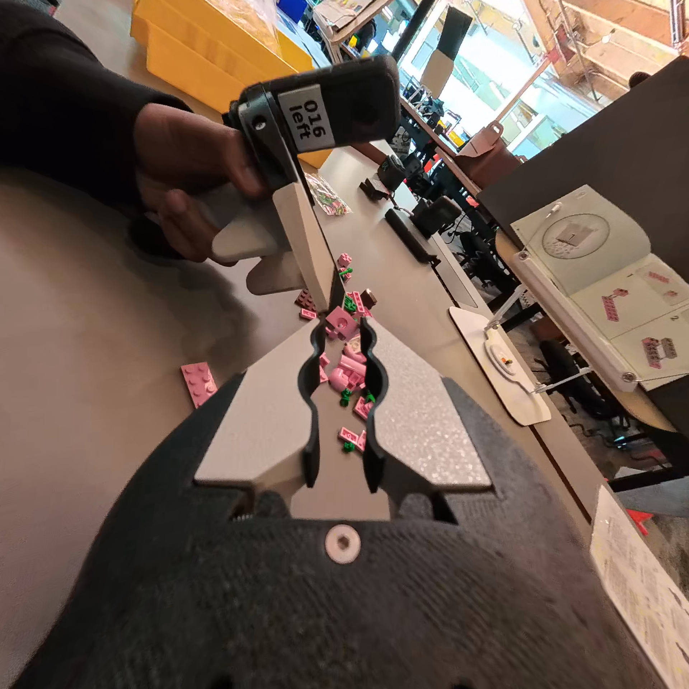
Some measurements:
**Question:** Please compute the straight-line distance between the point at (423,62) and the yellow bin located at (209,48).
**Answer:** Around 256.5 inches, point to point.

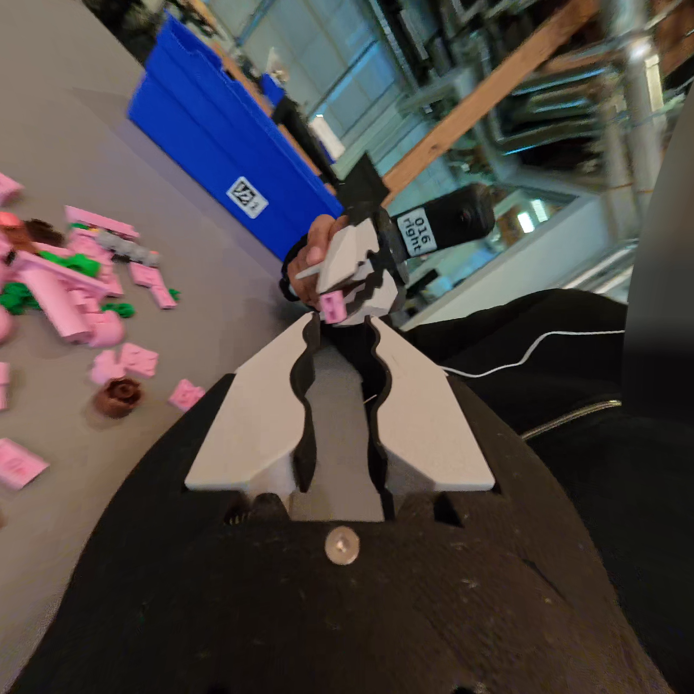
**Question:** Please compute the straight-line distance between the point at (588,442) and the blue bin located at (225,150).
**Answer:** Around 17.9 inches, point to point.

